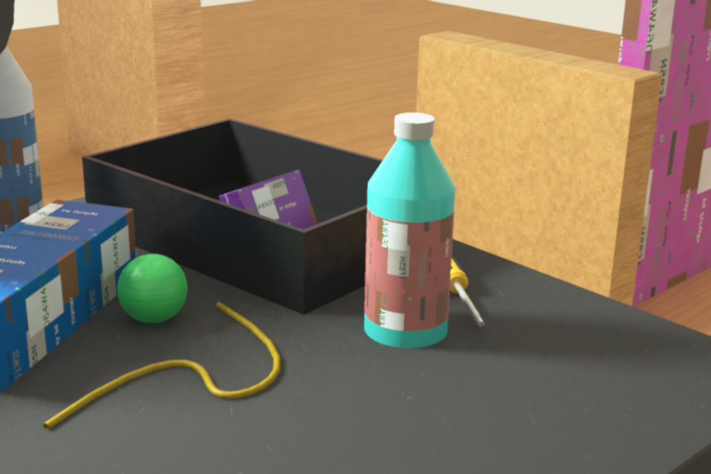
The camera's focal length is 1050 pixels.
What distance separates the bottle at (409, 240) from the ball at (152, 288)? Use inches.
8.2 in
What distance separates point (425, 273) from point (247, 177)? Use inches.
16.4 in
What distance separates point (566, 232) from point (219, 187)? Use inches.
45.1 in
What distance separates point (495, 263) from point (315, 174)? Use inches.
8.9 in
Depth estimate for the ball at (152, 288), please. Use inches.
32.9 in
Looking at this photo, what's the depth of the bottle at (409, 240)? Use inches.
31.6 in
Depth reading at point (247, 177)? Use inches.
46.5 in
